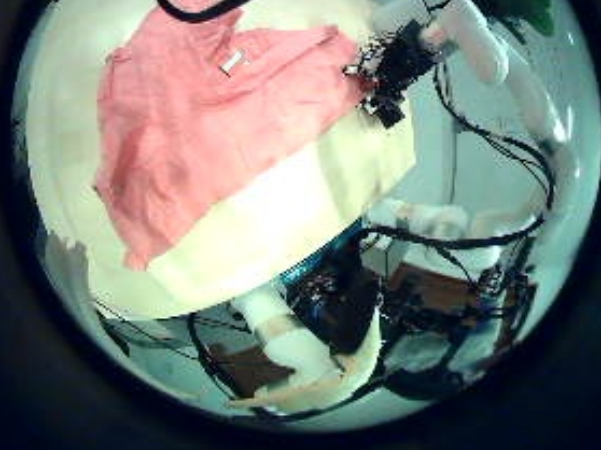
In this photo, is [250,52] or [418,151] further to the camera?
[418,151]

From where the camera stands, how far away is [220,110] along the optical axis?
0.17m

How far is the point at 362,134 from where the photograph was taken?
1.205 feet

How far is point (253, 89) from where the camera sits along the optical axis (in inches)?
6.77

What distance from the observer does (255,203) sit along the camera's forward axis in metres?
0.28

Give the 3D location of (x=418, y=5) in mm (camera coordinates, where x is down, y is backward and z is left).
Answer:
(-539, -81, -369)

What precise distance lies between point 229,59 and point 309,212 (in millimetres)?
321

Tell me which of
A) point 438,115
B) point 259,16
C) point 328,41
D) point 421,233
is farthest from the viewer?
point 438,115

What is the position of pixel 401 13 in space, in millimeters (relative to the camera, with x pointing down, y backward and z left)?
(-563, -136, -333)

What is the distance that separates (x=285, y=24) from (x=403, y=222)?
23.24 inches

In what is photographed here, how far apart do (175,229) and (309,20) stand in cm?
46.5

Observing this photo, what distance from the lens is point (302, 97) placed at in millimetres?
222

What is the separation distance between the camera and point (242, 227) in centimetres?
29.0

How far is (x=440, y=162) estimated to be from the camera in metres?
0.87

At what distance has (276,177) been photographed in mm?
284

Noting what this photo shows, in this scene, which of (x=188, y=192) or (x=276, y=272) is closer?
(x=188, y=192)

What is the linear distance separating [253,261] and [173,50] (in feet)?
1.19

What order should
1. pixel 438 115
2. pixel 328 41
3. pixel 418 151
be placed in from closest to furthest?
pixel 328 41, pixel 438 115, pixel 418 151

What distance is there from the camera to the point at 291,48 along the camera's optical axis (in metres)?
0.16

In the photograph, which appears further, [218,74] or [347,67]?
[347,67]

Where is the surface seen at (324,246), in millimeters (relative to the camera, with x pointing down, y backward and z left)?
(63, -497, -66)

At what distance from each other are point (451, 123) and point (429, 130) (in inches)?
6.30

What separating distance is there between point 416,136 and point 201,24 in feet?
4.26
